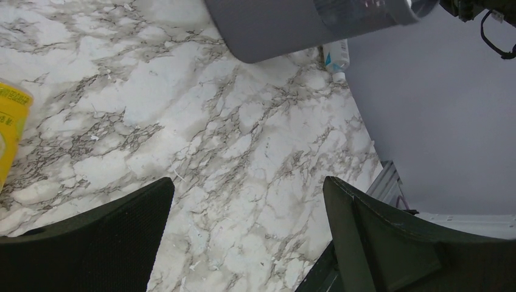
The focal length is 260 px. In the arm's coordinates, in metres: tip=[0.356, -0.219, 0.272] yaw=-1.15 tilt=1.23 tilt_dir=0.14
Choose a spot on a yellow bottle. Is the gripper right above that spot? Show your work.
Yellow bottle: at (16, 100)
Where the gripper would land: (130, 203)
Gap right in the picture ≈ -0.125 m
Gap up in the picture ≈ 0.088 m
Picture right, in the arm's axes = (cos(yaw), sin(yaw)) = (cos(-1.15), sin(-1.15)) = (0.408, -0.913)
Picture up, in the arm's axes = (-sin(yaw), cos(yaw)) = (0.913, 0.408)
Move = gap right * picture right + gap up * picture up = -0.125 * (0.408, -0.913) + 0.088 * (0.913, 0.408) = (0.029, 0.150) m
New position = tip + move = (0.356, -0.219) + (0.029, 0.150) = (0.385, -0.069) m
Length of the move = sqrt(0.029^2 + 0.150^2) = 0.153 m
Lined up (within 0.02 m)? 0.153 >= 0.02, so no
